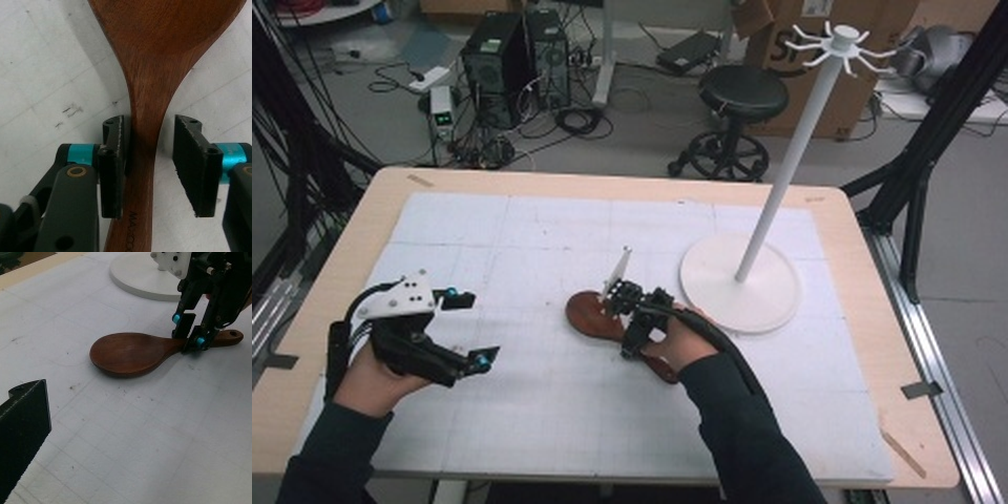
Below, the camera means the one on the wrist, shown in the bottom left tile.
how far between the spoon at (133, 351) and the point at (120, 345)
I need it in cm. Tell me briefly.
The straight-line distance between the spoon at (133, 351) and the point at (120, 345) is 2.0 cm.
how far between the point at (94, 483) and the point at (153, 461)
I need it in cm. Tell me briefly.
The straight-line distance between the point at (94, 483) and the point at (153, 461) is 5.3 cm.
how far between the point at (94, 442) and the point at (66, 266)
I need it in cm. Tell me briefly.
The straight-line distance between the point at (94, 442) and the point at (66, 266) is 39.1 cm.
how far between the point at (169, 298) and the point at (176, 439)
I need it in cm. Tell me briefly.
The straight-line distance between the point at (169, 298) and the point at (176, 439) is 25.6 cm.
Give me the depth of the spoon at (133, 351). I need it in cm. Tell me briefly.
The camera sees the spoon at (133, 351) at a depth of 27.8 cm.
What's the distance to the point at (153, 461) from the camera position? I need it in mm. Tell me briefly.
The point at (153, 461) sits 200 mm from the camera.
